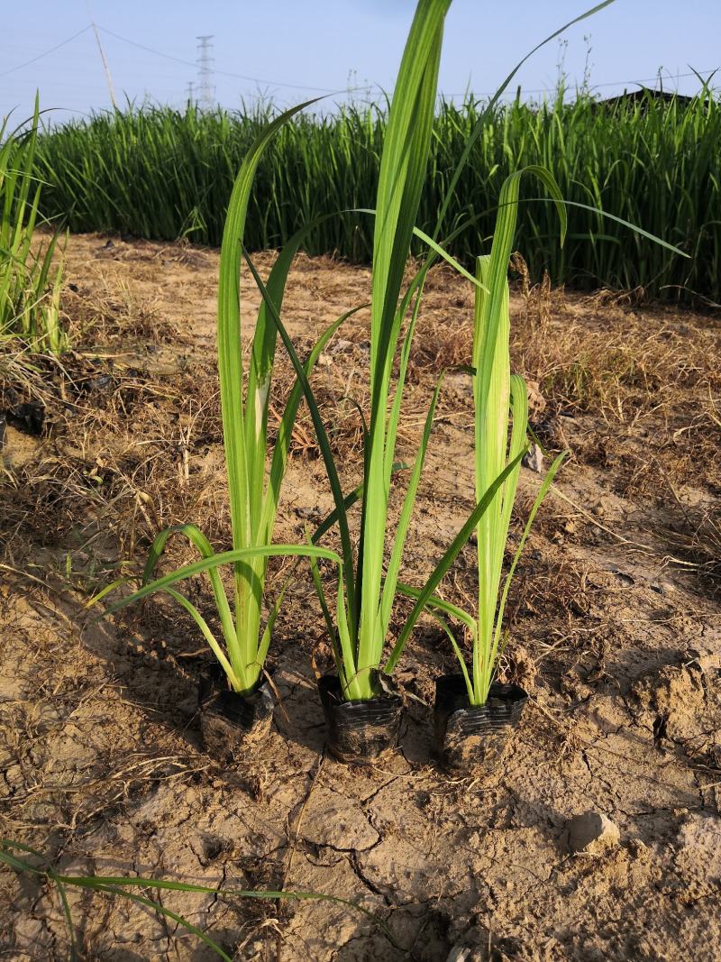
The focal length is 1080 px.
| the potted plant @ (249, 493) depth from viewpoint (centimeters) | 93.1 |
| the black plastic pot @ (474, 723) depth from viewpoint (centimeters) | 97.8 |
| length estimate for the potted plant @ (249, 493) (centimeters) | 55.7 |
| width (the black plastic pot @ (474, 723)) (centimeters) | 8.6 |
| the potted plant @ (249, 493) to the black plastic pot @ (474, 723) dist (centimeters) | 29.2 |
